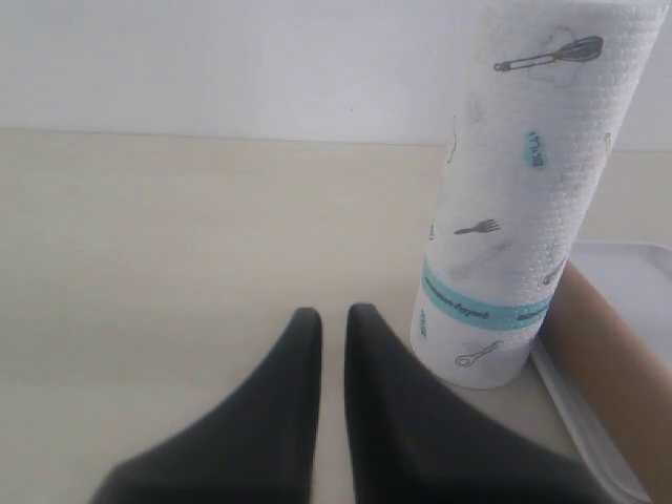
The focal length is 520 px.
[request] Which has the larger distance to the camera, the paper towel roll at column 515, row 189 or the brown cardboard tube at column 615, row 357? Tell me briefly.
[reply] the brown cardboard tube
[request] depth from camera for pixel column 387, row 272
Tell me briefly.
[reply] It's 447 mm away.
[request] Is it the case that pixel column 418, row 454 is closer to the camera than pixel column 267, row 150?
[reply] yes
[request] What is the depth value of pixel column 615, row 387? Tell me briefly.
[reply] Depth: 306 mm.
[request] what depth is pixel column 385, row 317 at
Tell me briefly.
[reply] About 397 mm from the camera.
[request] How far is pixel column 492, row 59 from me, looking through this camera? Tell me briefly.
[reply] Maybe 239 mm.
